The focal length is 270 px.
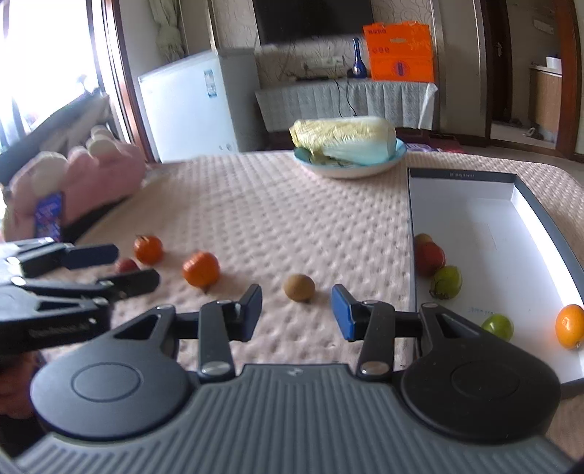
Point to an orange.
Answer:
[569, 325]

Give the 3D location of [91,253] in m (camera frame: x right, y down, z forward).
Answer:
(-0.172, 0.024, 0.179)

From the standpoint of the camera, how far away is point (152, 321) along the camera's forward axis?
0.075 metres

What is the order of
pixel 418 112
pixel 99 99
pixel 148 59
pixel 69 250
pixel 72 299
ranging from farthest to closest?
pixel 148 59, pixel 418 112, pixel 99 99, pixel 69 250, pixel 72 299

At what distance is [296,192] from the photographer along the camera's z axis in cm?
42.4

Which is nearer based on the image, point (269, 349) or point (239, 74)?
point (269, 349)

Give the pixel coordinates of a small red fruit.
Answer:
(127, 265)

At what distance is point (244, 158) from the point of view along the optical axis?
0.606 m

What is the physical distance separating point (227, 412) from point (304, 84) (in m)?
1.959

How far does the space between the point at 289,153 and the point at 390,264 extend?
390 millimetres

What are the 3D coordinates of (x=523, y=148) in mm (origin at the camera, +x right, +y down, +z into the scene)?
(2037, -685, 1714)

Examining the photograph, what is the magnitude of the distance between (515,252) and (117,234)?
0.579 metres

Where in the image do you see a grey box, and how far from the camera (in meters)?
[460, 177], 0.325 meters

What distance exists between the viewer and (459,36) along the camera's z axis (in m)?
1.350

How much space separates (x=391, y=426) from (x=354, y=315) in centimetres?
5.9

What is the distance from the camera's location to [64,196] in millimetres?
393

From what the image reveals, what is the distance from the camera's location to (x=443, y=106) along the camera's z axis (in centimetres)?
171.3

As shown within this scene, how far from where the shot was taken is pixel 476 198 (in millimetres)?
327

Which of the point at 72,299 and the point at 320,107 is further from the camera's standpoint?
the point at 320,107

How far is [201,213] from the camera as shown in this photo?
409 mm
